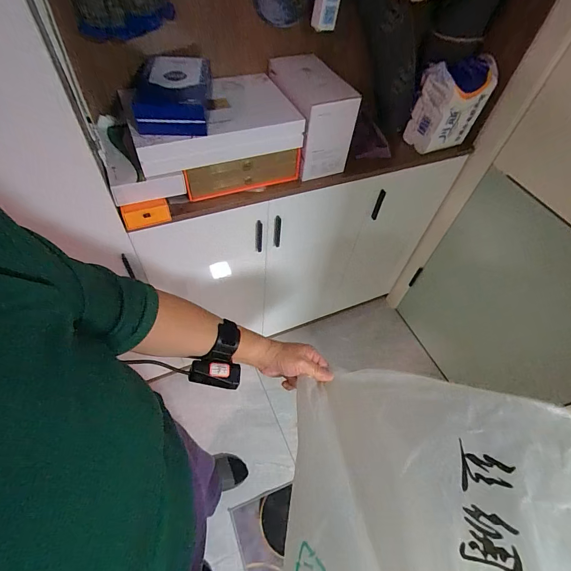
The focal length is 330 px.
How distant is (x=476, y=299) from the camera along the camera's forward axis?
1.386 meters

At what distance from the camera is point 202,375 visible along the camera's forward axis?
0.460m

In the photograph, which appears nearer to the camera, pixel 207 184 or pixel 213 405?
pixel 207 184

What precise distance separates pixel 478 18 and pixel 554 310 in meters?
0.998

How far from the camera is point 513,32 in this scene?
850 millimetres

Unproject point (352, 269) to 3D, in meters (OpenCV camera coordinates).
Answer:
(0.282, -0.066, 1.402)

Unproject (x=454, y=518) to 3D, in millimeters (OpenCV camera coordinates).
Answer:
(169, 233, 334)

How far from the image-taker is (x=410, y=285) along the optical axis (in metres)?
1.514

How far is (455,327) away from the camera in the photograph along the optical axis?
4.820ft

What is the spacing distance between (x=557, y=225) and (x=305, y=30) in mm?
970

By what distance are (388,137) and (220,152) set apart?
0.586 meters

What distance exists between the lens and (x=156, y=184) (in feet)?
2.327

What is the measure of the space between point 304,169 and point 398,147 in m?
0.375

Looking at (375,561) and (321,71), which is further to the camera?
(321,71)

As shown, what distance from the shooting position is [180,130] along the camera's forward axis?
66.3 cm

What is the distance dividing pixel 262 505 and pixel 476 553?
40.41 inches

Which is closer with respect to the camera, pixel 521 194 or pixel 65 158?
pixel 65 158

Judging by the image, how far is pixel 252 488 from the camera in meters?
1.209

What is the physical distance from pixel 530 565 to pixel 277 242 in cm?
81.2

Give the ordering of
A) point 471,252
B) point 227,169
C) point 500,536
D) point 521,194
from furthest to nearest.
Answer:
point 471,252, point 521,194, point 227,169, point 500,536

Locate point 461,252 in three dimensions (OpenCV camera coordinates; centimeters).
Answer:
(69.8, -13.3, 132.5)

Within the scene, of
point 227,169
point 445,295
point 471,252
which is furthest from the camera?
point 445,295

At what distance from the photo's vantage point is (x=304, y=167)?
856 millimetres
